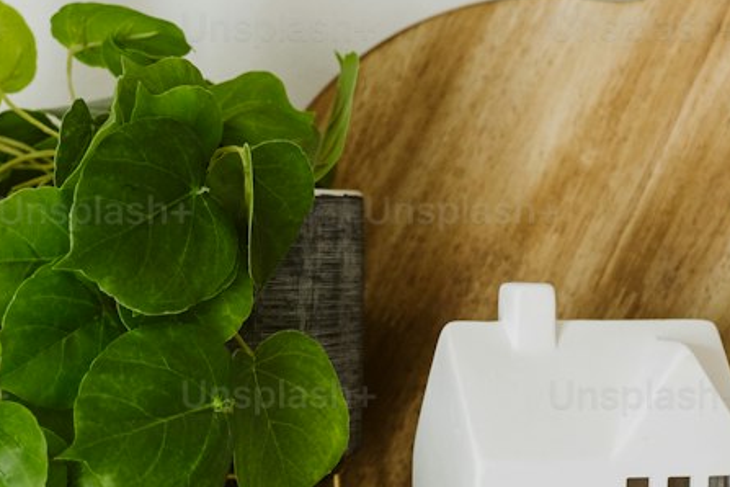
I'd like the distance from the camera to the round wooden cutting board at x=603, y=190.
0.927 m
Report the point-to-point distance between the round wooden cutting board at x=603, y=190 and the dark gray planter at x=324, y=290.
0.151 m
Range to the dark gray planter at x=324, y=290?
0.841 m
